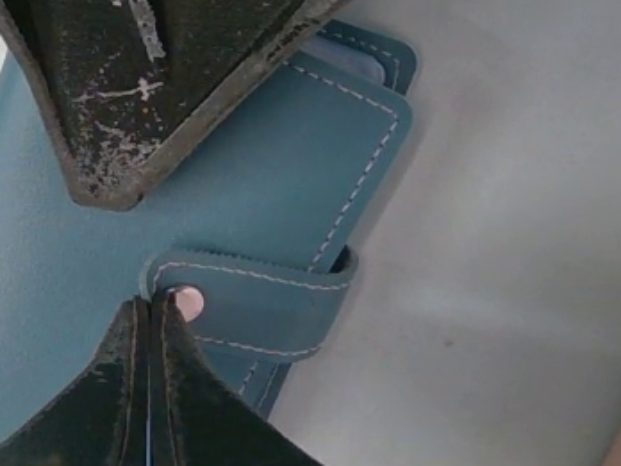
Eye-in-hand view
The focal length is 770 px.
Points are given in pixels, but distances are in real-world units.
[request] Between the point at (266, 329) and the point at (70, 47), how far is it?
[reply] 7.0 centimeters
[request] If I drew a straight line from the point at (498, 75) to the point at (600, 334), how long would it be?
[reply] 6.7 centimeters
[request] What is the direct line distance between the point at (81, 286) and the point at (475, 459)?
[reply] 10.9 centimeters
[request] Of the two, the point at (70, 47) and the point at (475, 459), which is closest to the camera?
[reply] The point at (70, 47)
